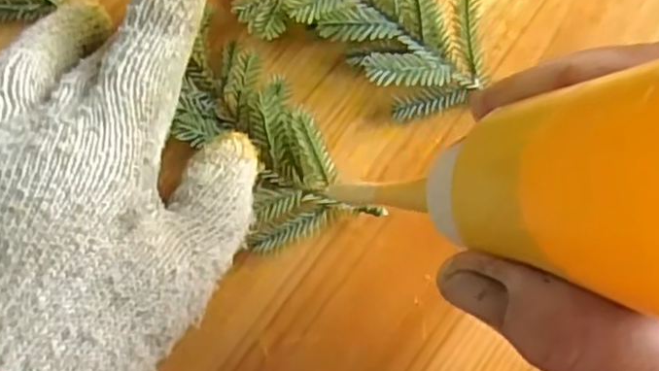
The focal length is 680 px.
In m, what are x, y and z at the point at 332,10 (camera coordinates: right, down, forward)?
(0.002, -0.072, 0.280)

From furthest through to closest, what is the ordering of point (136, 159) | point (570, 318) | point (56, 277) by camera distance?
point (136, 159) > point (56, 277) > point (570, 318)

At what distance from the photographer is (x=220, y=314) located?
27.2 cm

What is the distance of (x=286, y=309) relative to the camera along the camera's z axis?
271 millimetres

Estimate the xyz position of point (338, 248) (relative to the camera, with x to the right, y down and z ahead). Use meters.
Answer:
(0.004, 0.025, 0.275)

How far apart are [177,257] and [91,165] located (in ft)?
0.132

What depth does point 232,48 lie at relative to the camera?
29.0 centimetres

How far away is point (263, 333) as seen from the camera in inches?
10.58

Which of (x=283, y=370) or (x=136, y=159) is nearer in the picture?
(x=136, y=159)

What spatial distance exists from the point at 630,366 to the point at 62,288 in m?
0.159

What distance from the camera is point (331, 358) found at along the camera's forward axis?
10.54 inches

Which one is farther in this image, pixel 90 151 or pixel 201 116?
pixel 201 116

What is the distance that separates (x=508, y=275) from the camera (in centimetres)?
14.7

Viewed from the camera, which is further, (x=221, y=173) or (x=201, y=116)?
(x=201, y=116)

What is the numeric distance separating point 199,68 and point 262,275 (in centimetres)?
9.1

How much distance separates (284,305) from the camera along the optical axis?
0.892 feet

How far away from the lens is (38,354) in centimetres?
20.1

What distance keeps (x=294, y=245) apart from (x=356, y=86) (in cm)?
7.3

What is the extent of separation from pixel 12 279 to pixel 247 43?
5.30 inches

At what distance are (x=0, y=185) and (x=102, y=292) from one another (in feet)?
0.159

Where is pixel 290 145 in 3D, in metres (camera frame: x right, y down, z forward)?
(-0.016, -0.016, 0.279)

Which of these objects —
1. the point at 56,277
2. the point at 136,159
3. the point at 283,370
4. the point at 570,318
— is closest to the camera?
the point at 570,318

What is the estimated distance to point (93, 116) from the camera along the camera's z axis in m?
0.233
